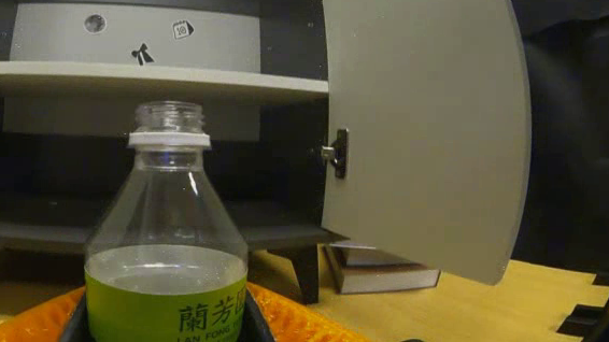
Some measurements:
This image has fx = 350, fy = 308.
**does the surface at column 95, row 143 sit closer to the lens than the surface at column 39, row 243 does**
no

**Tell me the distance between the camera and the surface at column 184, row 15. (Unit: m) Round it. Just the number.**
0.57

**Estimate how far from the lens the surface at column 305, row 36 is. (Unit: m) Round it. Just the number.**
0.49

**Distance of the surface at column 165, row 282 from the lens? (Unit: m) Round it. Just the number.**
0.10

